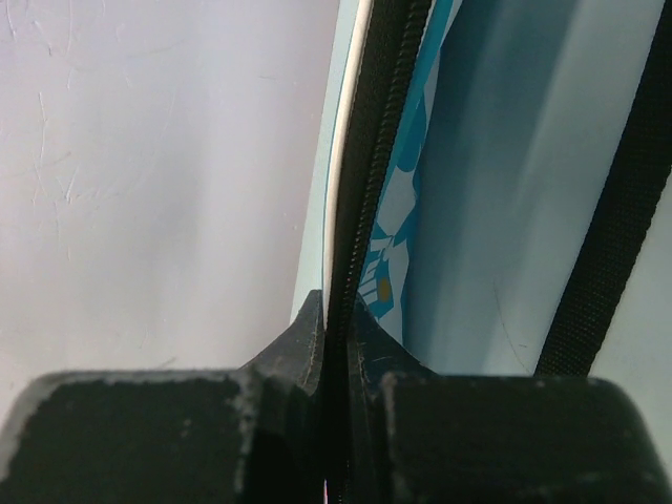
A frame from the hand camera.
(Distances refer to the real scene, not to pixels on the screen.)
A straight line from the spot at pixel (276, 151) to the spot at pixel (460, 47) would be 9.4 inches long.
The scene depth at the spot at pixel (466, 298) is 7.8 inches.
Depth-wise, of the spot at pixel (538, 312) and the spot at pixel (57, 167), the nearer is the spot at pixel (538, 312).
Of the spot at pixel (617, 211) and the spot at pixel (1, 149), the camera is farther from the spot at pixel (1, 149).
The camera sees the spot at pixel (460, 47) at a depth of 7.8 inches.
